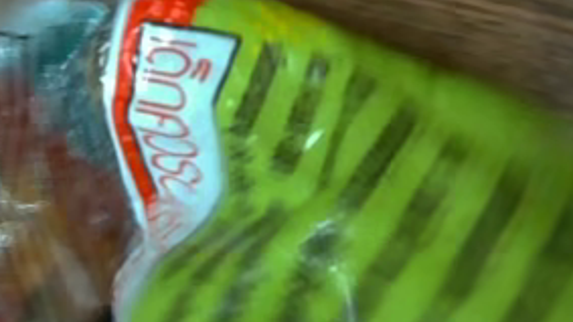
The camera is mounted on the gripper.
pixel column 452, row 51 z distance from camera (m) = 0.085
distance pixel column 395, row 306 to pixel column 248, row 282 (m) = 0.018
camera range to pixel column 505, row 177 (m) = 0.085
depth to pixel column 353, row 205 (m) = 0.081
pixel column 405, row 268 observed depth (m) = 0.082
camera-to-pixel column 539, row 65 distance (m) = 0.085
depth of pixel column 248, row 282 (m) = 0.080
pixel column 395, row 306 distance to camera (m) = 0.082
